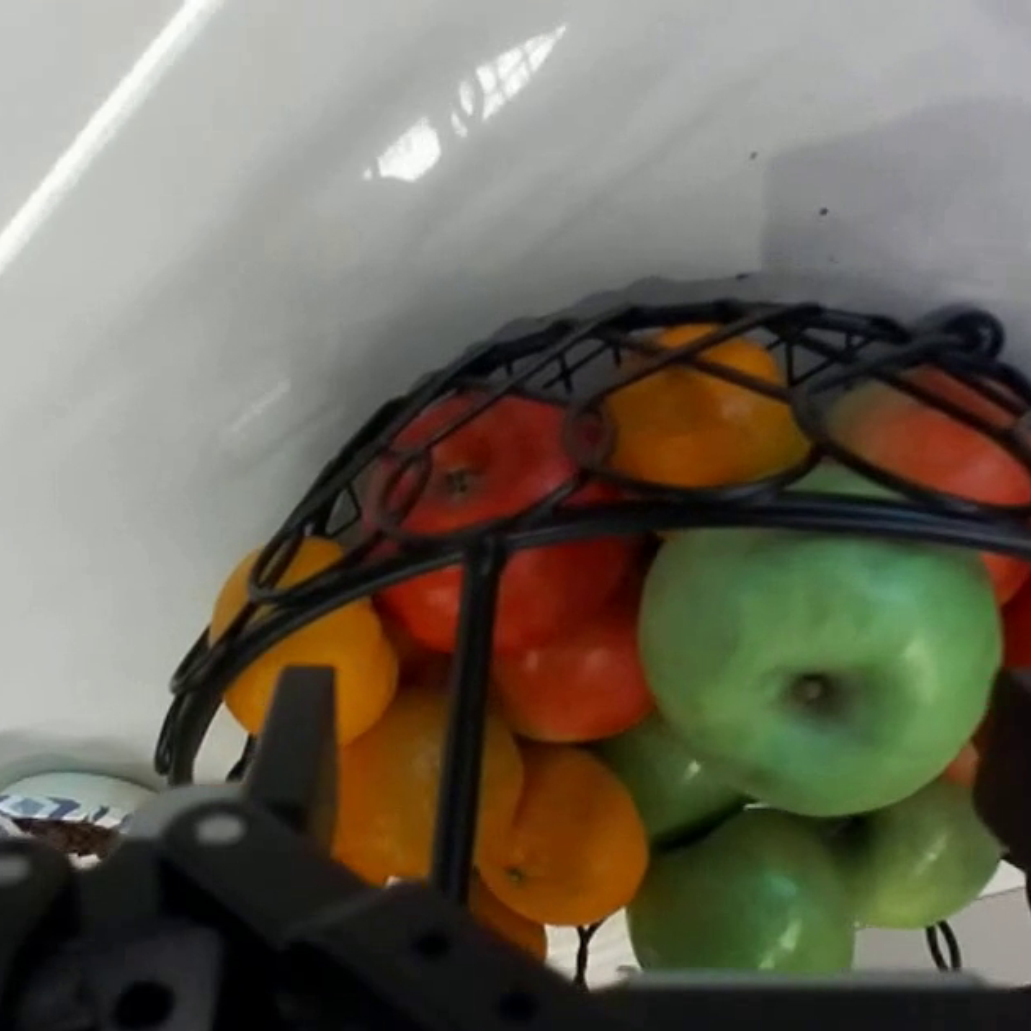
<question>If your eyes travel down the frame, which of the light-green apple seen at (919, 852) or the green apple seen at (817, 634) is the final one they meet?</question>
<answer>The light-green apple.</answer>
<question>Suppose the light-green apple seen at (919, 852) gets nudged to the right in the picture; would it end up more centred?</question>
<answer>No.</answer>
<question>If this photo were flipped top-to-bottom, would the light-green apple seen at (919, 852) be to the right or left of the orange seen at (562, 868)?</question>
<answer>Right.</answer>
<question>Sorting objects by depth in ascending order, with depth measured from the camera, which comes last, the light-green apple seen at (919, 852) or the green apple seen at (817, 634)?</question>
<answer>The light-green apple.</answer>
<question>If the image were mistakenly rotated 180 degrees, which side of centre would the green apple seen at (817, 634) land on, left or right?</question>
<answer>Left.</answer>
